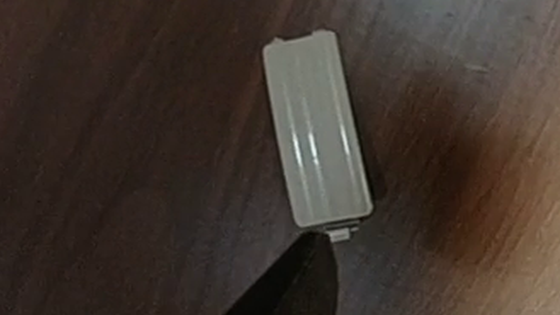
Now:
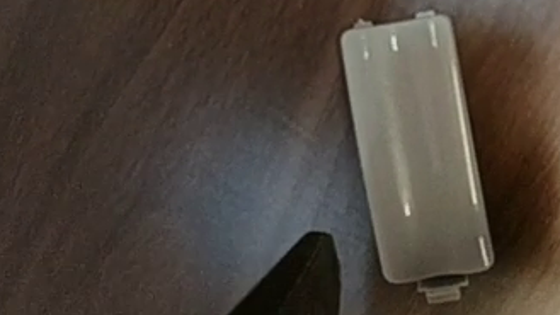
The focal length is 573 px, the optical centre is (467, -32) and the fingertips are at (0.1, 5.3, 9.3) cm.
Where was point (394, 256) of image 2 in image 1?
[302, 205]
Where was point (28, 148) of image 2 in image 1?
[44, 149]
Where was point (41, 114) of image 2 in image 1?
[55, 122]
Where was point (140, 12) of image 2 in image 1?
[127, 43]
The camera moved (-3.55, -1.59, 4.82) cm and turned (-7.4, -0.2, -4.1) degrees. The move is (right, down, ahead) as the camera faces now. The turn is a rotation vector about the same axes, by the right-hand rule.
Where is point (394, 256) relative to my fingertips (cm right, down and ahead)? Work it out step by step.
Same point in image 1: (302, 205)
Lens distortion: significant, but it mostly cancels in the depth
Corrected for the turn = (302, 205) rotated by (7.4, 0.2, 4.1) degrees = (298, 111)
Disparity in y = 111 - 256 = -145 px
Pixels from centre = 111 - (-32) = 143 px
Depth = (focal length * move down - pixels from centre * move ahead) / disparity = (573 * (-1.59) - 143 * 4.82) / (-145) = (-911.07 - 689.26) / (-145) = -1600.33 / (-145) = 11.0 cm
Right of the camera ≈ -1.5 cm
Down from the camera ≈ 6.1 cm
Offset = (right, down, depth) - fingertips = (-1.5, 6.1, 11.0) - (0.1, 5.3, 9.3) = (-1.6, 0.8, 1.7) cm
Between the fingers? maybe
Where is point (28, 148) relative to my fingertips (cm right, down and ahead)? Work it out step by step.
Same point in image 1: (44, 149)
Lens distortion: significant, but it mostly cancels in the depth
Corrected for the turn = (44, 149) rotated by (7.4, 0.2, 4.1) degrees = (50, 41)
Disparity in y = 41 - 148 = -107 px
Pixels from centre = 41 - (-32) = 73 px
Depth = (focal length * move down - pixels from centre * move ahead) / disparity = (573 * (-1.59) - 73 * 4.82) / (-107) = (-911.07 - 351.86) / (-107) = -1262.93 / (-107) = 11.8 cm
Right of the camera ≈ -11.8 cm
Down from the camera ≈ 4.9 cm
Offset = (right, down, depth) - fingertips = (-11.8, 4.9, 11.8) - (0.1, 5.3, 9.3) = (-11.9, -0.4, 2.5) cm
Between the fingers? no
